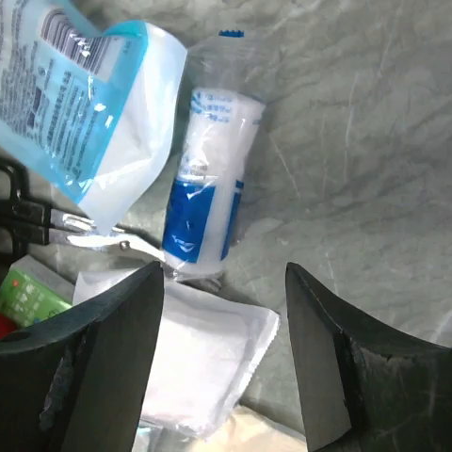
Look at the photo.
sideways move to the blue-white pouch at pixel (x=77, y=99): 6 cm to the left.
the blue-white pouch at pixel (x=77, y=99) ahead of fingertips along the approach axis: 6 cm.
